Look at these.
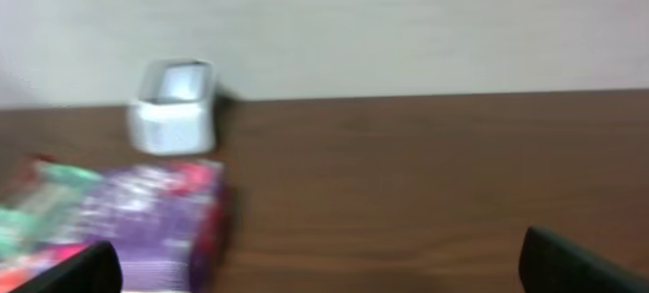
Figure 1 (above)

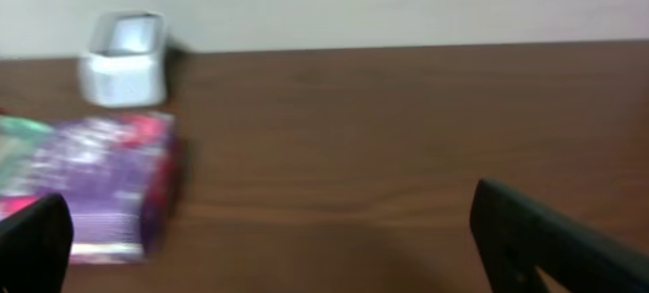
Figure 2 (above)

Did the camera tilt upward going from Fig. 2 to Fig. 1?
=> yes
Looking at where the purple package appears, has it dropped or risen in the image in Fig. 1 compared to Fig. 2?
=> dropped
